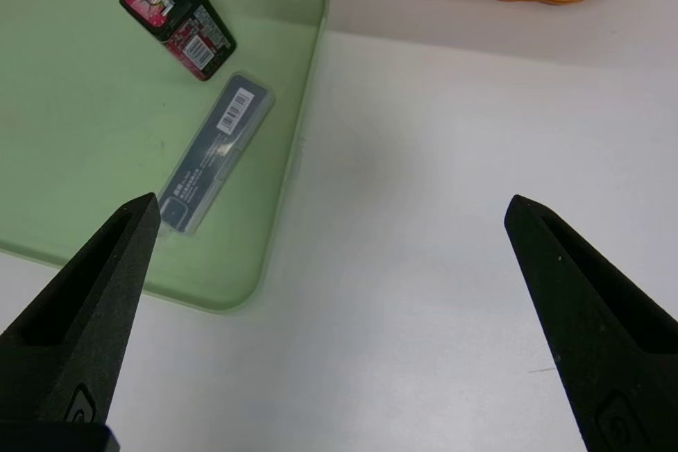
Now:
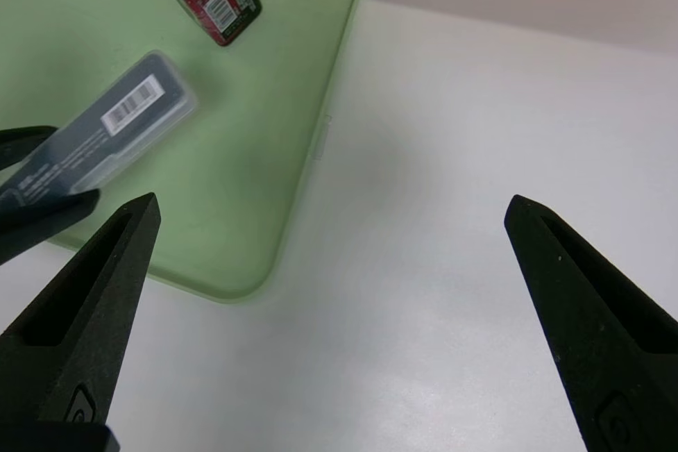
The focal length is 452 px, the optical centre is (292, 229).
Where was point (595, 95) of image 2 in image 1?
[539, 106]
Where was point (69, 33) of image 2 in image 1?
[63, 75]
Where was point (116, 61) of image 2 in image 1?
[107, 98]
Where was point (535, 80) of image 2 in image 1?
[485, 95]
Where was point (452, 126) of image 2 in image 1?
[413, 140]
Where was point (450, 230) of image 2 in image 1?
[417, 235]
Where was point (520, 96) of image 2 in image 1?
[473, 110]
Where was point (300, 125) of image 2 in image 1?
[277, 147]
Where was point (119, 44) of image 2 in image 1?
[108, 82]
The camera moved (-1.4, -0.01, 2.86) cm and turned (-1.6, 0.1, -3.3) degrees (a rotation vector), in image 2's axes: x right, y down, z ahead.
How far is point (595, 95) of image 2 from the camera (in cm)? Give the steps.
Match in image 1: (539, 106)
Lens distortion: small
Without the rotation = (539, 106) rotated by (1.6, -0.1, 3.3) degrees = (547, 107)
Parallax in x = 547 - 595 = -48 px
Pixels from centre = 547 - 292 = 255 px
Depth = (focal length * move right - pixels from centre * move ahead) / parallax = (452 * (-1.4) - 255 * 2.86) / (-48) = (-632.8 - 729.3) / (-48) = -1362.1 / (-48) = 28.4 cm
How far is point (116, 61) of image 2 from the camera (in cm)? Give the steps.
Match in image 1: (107, 98)
Lens distortion: small
Without the rotation = (107, 98) rotated by (1.6, -0.1, 3.3) degrees = (113, 74)
Parallax in y = 74 - 61 = 13 px
Pixels from centre = 74 - 229 = -155 px
Depth = (focal length * move down - pixels from centre * move ahead) / parallax = (452 * (-0.01) - (-155) * 2.86) / 13 = (-4.52 - (-443.3)) / 13 = 438.78 / 13 = 33.8 cm
